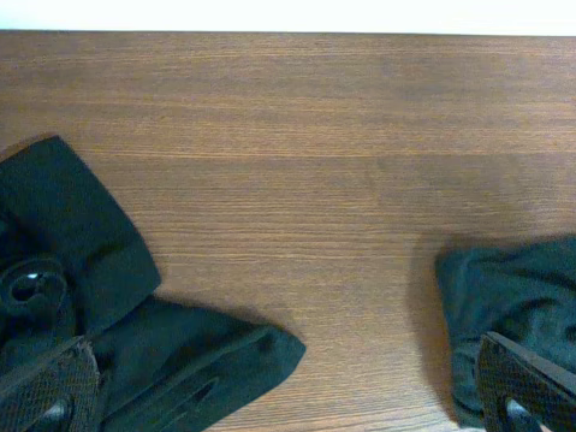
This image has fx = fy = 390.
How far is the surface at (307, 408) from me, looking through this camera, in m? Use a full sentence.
The surface at (307, 408) appears at a camera distance of 0.341 meters.

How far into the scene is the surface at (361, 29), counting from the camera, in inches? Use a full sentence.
The camera is separated from the surface at (361, 29) by 17.0 inches.

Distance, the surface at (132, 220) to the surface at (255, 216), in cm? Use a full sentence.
The real-world distance between the surface at (132, 220) and the surface at (255, 216) is approximately 11.6 centimeters.

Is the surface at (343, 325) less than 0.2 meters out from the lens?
no

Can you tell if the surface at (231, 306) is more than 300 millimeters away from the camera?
yes

